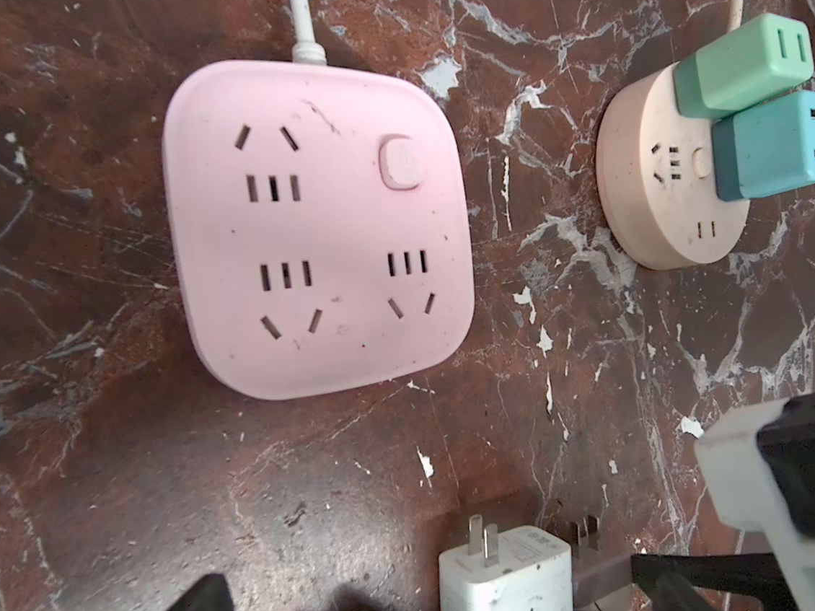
<question>If the image were flipped only top to bottom, which side of the plug at [505, 578] would the round beige power strip at [674, 226] be on, right or left?
Options: right | left</question>
<answer>right</answer>
<question>If the plug at [505, 578] were moved to the other side of the round beige power strip at [674, 226], which way would it travel in the picture, right or left?
Options: left | right</question>
<answer>right</answer>
<question>If a printer prints this photo starting from its bottom edge, which of the plug at [505, 578] or the round beige power strip at [674, 226] gets printed first?
Options: the plug | the round beige power strip</question>
<answer>the plug</answer>
<question>Sweeping upward from the bottom border of the picture, would the plug at [505, 578] be reached after the round beige power strip at [674, 226]?
Options: yes | no</question>
<answer>no</answer>
